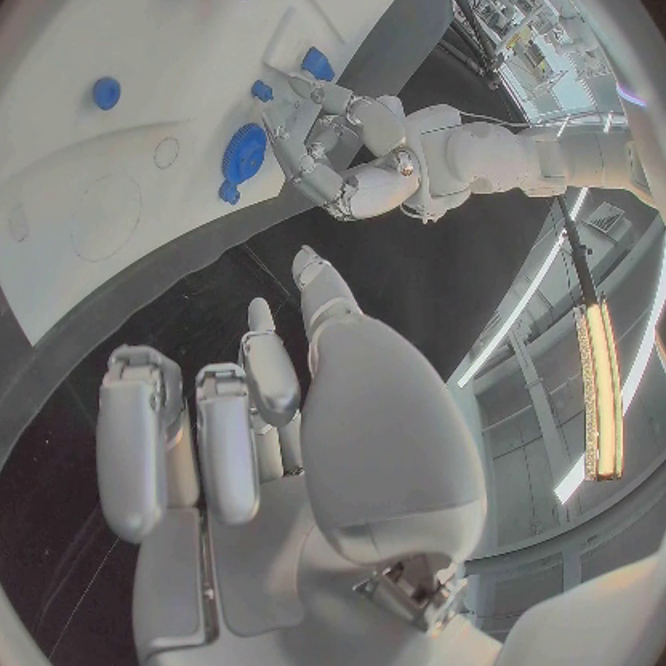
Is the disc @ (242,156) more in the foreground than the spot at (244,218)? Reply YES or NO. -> YES.
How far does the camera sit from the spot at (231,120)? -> 15.6 centimeters.
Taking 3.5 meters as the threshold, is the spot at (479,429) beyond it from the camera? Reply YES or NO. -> NO.
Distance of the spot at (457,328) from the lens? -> 113.7 centimeters.
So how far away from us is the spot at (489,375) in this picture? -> 249.4 centimeters.
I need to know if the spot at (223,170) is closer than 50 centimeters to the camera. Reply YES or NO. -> YES.
